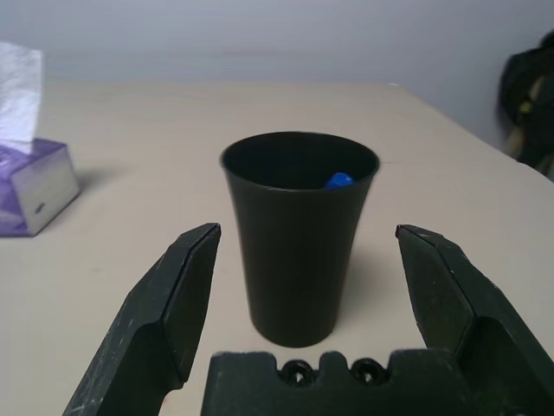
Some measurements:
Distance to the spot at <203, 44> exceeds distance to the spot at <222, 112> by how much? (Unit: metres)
around 0.529 m
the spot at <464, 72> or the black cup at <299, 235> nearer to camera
the black cup at <299, 235>
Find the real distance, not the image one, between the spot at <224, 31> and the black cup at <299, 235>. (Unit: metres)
around 1.247 m
